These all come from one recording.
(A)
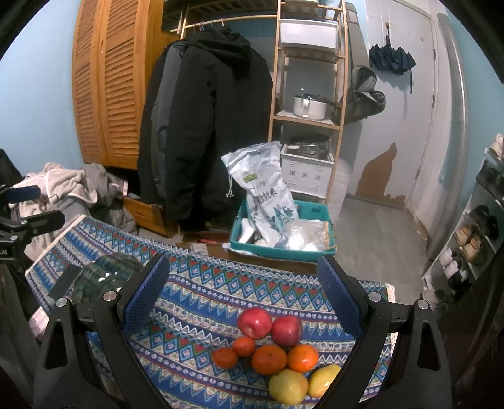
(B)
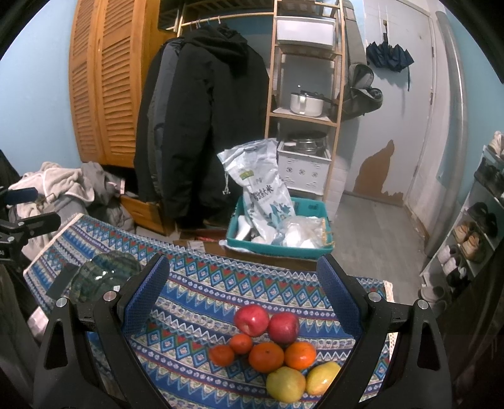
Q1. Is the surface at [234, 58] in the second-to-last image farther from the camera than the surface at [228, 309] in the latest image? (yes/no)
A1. Yes

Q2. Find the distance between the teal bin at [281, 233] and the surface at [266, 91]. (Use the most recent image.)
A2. Approximately 63.8 cm

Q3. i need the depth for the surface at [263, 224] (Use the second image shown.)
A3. Approximately 66.5 cm

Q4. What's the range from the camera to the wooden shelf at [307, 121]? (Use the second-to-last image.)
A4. Approximately 69.6 cm

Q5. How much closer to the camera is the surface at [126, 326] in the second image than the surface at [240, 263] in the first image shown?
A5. 44.2 cm

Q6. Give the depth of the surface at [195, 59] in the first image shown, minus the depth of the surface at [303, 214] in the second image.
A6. -26.3 cm

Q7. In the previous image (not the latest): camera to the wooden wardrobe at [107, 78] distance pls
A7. Approximately 63.7 cm

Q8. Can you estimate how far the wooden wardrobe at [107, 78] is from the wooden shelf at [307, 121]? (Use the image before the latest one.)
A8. Approximately 97.6 cm

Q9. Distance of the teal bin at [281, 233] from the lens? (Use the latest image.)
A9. Approximately 64.2 cm

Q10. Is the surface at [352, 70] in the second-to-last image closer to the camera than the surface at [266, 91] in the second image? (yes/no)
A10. Yes

